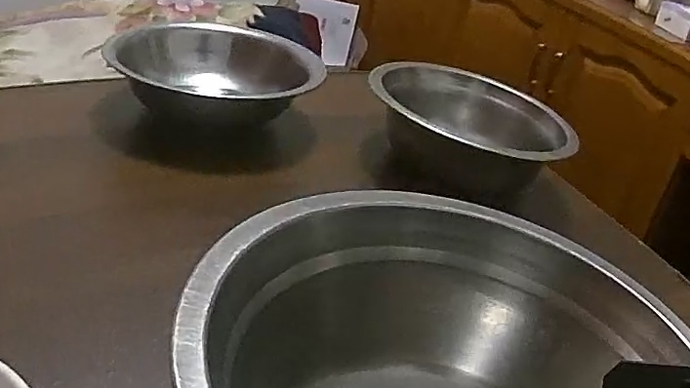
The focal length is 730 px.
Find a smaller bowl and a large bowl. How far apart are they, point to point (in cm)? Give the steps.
Smaller bowl: at (494, 115), depth ~ 46.1 cm
Large bowl: at (445, 335), depth ~ 24.7 cm
Difference across the image ~ 16.1 cm
Depth difference = 46.1 - 24.7 = 21.4 cm
Distance = sqrt(difference across the image**2 + depth difference**2) = sqrt(16.1**2 + 21.4**2) = 26.8 cm
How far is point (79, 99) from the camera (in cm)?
42.9
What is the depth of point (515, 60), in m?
1.567
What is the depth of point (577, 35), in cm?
139.5
